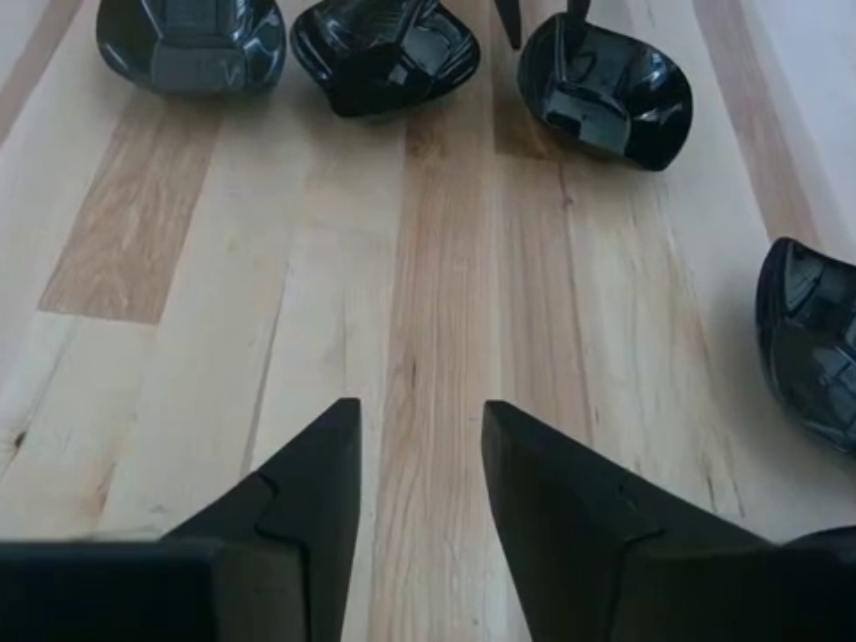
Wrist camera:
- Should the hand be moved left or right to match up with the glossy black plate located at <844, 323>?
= right
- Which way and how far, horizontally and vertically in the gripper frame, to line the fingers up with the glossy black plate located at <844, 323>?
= 173 millimeters right; 22 millimeters down
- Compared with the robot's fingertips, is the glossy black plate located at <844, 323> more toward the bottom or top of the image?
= top
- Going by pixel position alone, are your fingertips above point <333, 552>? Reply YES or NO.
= YES
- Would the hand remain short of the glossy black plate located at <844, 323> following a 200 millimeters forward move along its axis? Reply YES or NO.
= NO
